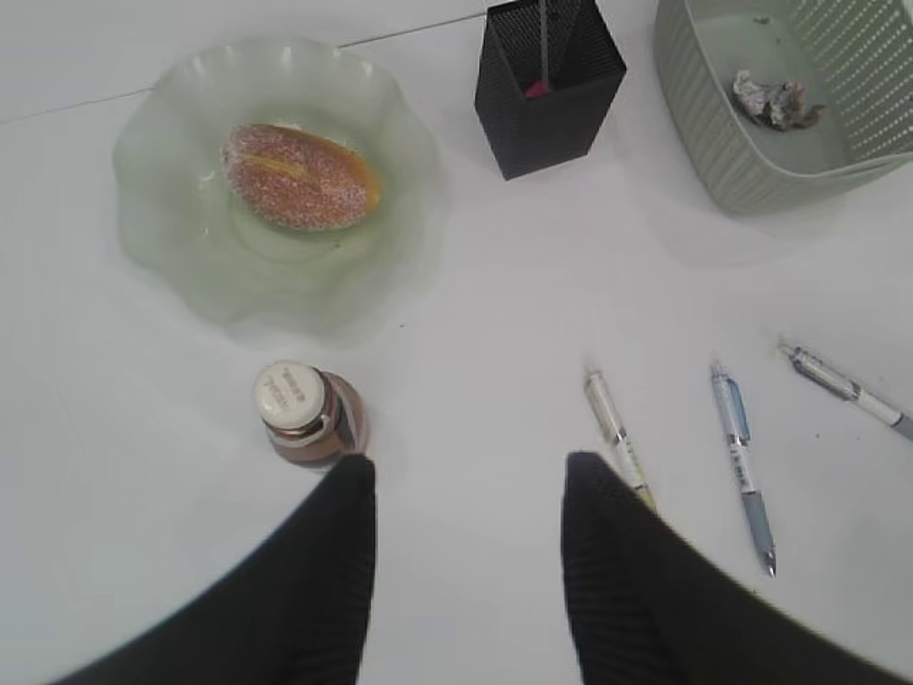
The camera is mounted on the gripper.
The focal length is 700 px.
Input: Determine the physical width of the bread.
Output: Roughly 6.4cm.
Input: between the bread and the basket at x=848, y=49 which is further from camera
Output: The basket.
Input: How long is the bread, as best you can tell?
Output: Roughly 11.1cm.
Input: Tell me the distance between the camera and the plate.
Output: Roughly 50.5cm.
